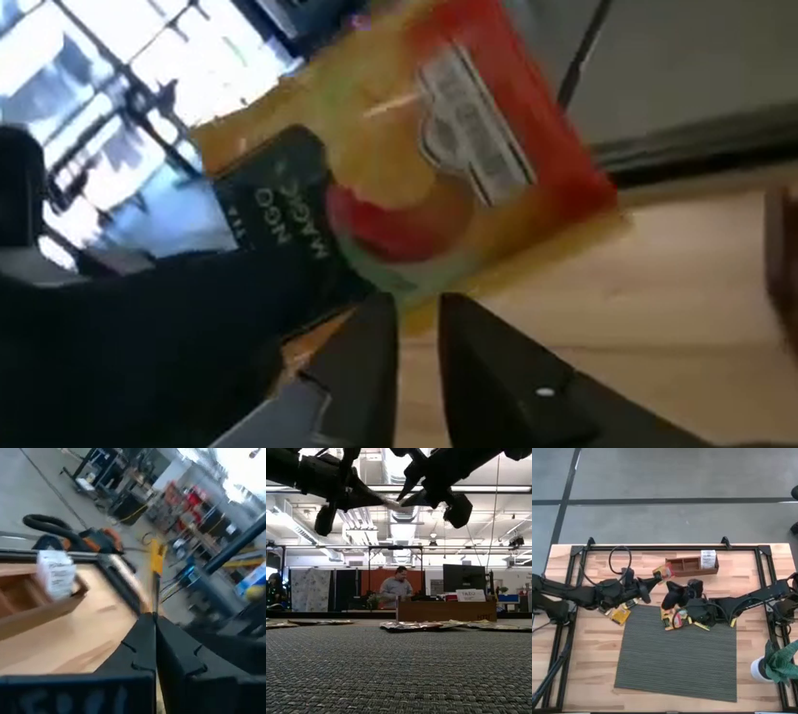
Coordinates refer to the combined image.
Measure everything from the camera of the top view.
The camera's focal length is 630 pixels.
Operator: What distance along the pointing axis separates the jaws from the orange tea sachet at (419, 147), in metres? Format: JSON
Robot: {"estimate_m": 0.024}
